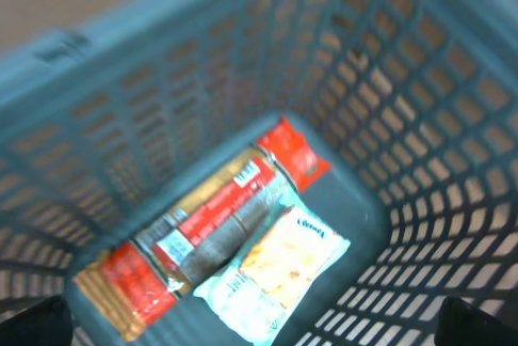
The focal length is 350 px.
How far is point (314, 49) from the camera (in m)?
0.361
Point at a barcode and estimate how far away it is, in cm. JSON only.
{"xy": [243, 177], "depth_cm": 39.5}
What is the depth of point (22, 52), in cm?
17.2
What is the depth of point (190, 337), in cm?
37.8
